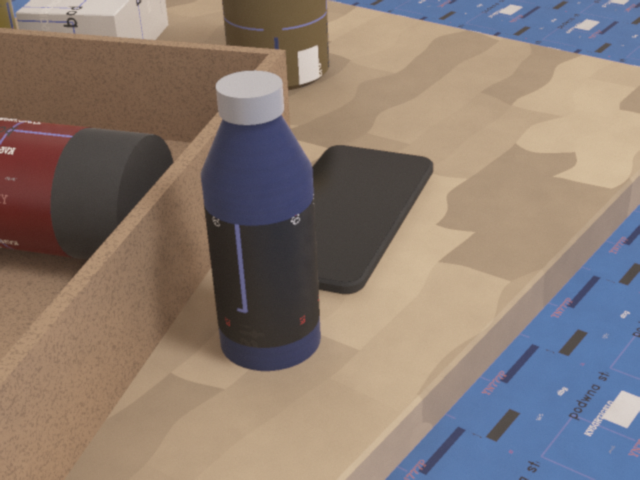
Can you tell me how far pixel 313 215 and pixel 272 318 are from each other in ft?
0.18

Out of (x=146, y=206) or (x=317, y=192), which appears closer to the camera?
(x=146, y=206)

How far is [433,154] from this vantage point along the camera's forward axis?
2.333 feet

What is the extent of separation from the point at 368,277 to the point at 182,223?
0.357ft

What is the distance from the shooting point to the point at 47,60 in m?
0.73

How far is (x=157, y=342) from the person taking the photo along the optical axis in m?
0.54

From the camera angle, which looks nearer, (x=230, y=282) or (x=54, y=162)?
(x=230, y=282)

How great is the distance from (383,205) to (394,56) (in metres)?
0.26

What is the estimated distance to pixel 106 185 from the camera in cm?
55.6

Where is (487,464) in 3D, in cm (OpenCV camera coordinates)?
(21.2, 28.4, 131.2)

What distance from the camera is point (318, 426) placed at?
0.49 meters

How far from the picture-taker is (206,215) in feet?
1.62

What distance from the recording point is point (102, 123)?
29.49 inches

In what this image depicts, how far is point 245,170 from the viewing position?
0.47 metres

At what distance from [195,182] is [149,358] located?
10.0cm

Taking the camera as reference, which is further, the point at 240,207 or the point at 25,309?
the point at 25,309

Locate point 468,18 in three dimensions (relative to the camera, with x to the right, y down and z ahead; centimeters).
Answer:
(37.7, -56.3, 263.4)

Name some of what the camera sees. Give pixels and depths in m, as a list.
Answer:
- bottle [261, 228]: 0.477 m
